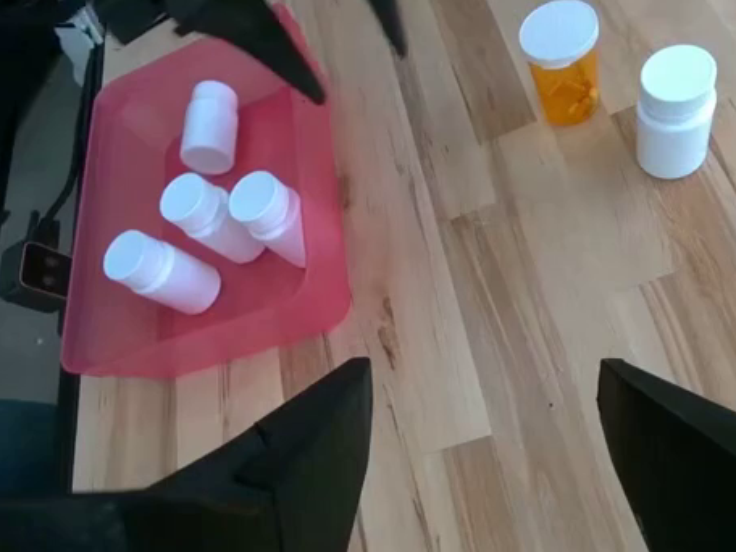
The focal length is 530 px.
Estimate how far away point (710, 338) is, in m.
0.279
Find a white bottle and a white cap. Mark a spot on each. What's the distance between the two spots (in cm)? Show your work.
White bottle: pixel (677, 107), depth ≈ 26.0 cm
White cap: pixel (680, 70), depth ≈ 26.1 cm
Difference in the image plane ≈ 1.9 cm
Depth difference = 26.1 - 26.0 = 0.1 cm
Distance = √(difference in the image plane² + depth difference²) = √(1.9² + 0.1²) = 1.9 cm
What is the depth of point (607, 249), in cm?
31.5
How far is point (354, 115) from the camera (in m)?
0.422
